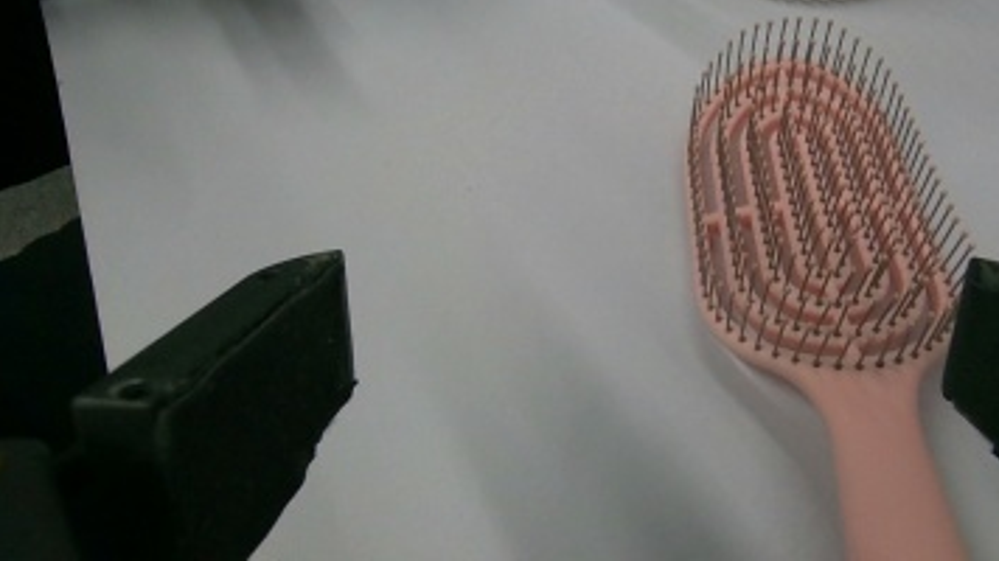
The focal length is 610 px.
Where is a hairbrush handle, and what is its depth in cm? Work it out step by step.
Position in the image: (899, 517)
Opposite edges: (839, 482), (932, 461)
Apparent size = √((932 - 839)² + (482 - 461)²) = 95 px
True size ≈ 2.0 cm
Depth = focal length · true size / apparent size = 610 · 2.0 / 95 = 12.8 cm
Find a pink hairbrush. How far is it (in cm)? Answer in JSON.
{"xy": [832, 245], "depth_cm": 17.5}
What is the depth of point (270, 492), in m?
0.068
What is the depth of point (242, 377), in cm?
6.3
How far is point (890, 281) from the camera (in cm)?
16.7
